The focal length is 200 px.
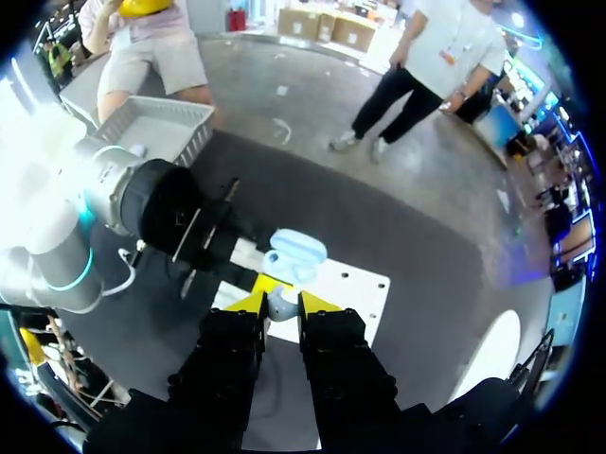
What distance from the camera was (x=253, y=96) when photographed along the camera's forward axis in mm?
1391

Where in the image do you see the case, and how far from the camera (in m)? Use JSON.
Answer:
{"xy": [294, 253], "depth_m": 0.163}

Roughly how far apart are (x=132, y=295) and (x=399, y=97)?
131.7 centimetres

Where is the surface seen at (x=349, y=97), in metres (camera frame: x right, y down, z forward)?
(0.529, -1.114, 1.513)

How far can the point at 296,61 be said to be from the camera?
1.664m

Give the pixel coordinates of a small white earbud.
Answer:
(276, 305)

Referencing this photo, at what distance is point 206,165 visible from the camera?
1.246 feet

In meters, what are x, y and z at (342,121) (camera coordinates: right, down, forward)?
(0.394, -0.771, 1.384)

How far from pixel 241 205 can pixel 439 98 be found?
3.298ft

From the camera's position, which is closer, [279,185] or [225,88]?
[279,185]

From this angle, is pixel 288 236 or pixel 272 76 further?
pixel 272 76

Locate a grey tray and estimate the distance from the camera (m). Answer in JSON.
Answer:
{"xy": [156, 128], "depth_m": 0.403}

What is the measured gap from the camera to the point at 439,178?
4.227ft

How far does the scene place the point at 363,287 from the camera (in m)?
0.333

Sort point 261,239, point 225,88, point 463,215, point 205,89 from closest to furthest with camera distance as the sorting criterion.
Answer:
point 261,239 → point 205,89 → point 463,215 → point 225,88

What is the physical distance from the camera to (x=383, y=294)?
1.082ft

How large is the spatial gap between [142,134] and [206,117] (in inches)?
9.59

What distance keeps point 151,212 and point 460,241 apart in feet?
1.995

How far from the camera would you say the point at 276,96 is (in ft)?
4.632

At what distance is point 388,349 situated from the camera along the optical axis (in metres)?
0.301
